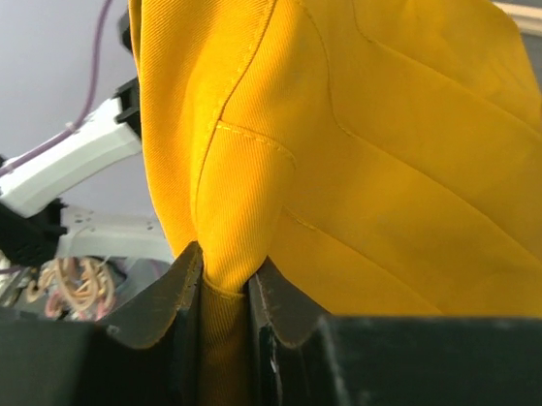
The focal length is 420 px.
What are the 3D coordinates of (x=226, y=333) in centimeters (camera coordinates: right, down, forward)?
(-1.2, 3.4, 11.0)

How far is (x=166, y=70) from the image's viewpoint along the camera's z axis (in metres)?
0.127

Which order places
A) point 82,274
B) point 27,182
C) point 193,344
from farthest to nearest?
point 82,274
point 27,182
point 193,344

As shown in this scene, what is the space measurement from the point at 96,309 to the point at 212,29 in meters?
0.943

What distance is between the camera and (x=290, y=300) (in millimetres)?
90

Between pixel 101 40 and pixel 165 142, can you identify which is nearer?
pixel 165 142

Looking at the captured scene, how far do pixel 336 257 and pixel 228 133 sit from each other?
9.3 cm

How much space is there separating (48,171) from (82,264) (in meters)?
0.600

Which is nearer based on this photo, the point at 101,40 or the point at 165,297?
the point at 165,297

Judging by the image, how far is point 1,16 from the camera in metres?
0.629

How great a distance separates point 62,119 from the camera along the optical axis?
768 mm

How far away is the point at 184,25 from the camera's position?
0.123 meters

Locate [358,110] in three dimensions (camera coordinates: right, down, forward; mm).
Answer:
(39, -42, 194)

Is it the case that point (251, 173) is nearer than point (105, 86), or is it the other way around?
point (251, 173)

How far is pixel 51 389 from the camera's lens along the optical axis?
0.030m

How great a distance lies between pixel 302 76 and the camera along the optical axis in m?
0.122

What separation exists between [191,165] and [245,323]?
52mm

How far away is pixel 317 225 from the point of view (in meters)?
0.184

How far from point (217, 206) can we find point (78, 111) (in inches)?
30.36

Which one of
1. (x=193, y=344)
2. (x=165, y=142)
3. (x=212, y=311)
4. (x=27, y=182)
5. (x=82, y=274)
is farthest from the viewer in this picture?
(x=82, y=274)

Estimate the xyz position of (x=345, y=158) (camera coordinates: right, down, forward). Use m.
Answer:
(0.033, -0.020, 0.191)

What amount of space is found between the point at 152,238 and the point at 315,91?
50.0cm

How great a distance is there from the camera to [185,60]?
0.127 metres
